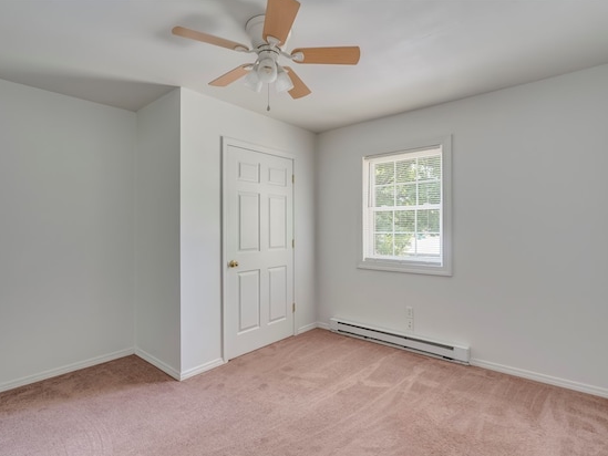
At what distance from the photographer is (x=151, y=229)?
309 cm

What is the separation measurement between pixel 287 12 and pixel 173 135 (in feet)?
5.70

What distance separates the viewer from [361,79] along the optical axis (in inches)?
102

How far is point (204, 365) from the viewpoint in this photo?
9.38 feet

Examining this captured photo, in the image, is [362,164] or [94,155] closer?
[94,155]

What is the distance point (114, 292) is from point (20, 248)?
837 mm

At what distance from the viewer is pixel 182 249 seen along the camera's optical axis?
9.05 feet

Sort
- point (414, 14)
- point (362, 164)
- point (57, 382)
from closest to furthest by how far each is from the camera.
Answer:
point (414, 14), point (57, 382), point (362, 164)

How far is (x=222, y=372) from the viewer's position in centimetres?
283

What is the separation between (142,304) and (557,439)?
11.2 feet

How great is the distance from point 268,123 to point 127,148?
145cm

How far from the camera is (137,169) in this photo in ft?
10.8

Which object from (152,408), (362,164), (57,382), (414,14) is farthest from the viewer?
(362,164)

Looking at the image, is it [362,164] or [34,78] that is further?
[362,164]

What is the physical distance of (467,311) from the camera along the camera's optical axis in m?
2.95

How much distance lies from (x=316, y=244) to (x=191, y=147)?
1.94m

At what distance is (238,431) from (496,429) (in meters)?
1.60

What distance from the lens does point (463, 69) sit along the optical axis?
2.43 meters

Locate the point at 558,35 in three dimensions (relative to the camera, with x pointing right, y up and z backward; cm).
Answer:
(158, 119, -200)

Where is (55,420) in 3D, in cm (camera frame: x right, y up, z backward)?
(-166, -129, -217)

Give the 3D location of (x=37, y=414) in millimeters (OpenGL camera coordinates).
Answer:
(-1838, -1286, -2238)

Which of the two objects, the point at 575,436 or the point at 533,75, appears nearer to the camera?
the point at 575,436

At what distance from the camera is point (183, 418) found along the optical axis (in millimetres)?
2154
